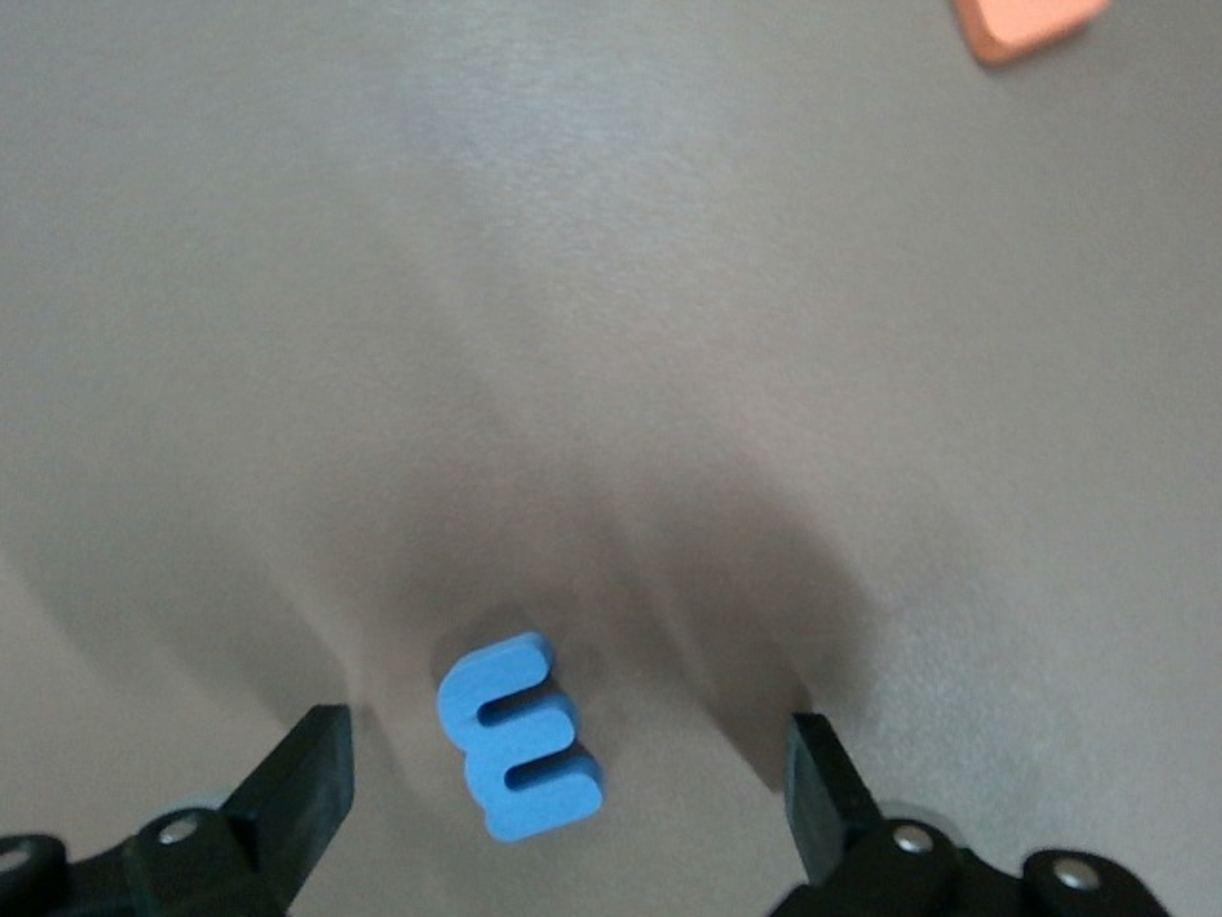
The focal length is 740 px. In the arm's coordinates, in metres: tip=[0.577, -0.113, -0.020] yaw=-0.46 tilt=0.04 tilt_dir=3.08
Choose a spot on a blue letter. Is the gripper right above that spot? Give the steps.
Blue letter: at (514, 742)
Where the gripper would land: (570, 746)
Gap right in the picture ≈ -0.008 m
Gap up in the picture ≈ 0.012 m
Picture right, in the arm's axes = (cos(yaw), sin(yaw)) = (cos(-0.46), sin(-0.46)) = (0.896, -0.444)
Picture up, in the arm's axes = (-sin(yaw), cos(yaw)) = (0.444, 0.896)
Move = gap right · picture right + gap up · picture up = -0.008 · (0.896, -0.444) + 0.012 · (0.444, 0.896) = (-0.002, 0.014) m
Target = tip + move = (0.577, -0.113) + (-0.002, 0.014) = (0.575, -0.099) m
Distance to move = √((-0.002)² + 0.014²) = 0.014 m
Lined up (within 0.02 m)? 0.014 < 0.02, so yes
